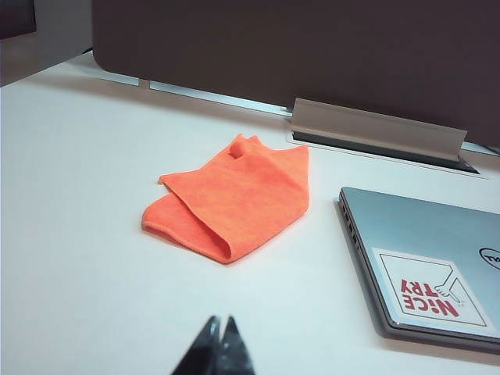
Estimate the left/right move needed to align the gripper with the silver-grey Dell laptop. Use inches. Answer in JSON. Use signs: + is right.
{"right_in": 7.4}

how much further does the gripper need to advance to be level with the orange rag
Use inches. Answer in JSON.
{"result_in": 11.1}

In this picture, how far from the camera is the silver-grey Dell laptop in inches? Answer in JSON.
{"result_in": 14.8}

